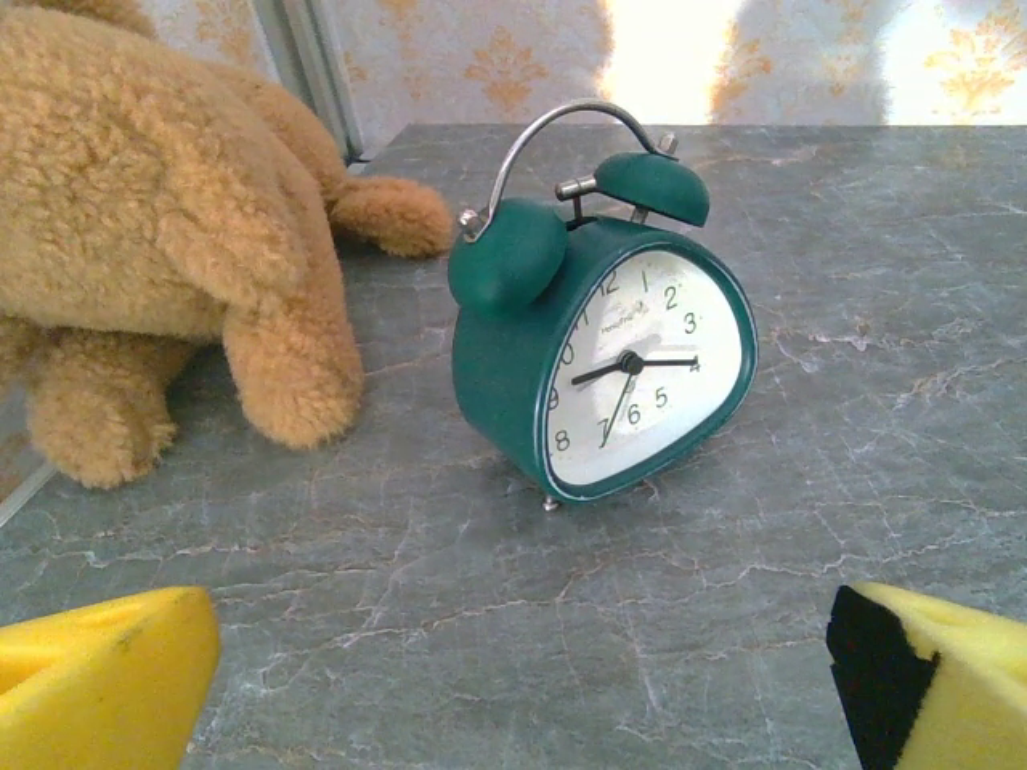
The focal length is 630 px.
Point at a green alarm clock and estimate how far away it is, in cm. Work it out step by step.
Pixel: (604, 336)
Edge pixels: (452, 349), (711, 253)
Size in the image = sqrt((711 - 452)^2 + (349 - 253)^2) = 276 px
Real size: about 8.2 cm
Depth = focal length * real size / size in the image = 630 * 8.2 / 276 = 18.7 cm
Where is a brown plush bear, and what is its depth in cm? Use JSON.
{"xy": [169, 183], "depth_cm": 18.4}
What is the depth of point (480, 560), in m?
0.198
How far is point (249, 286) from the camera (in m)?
0.204
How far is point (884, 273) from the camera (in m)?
0.279
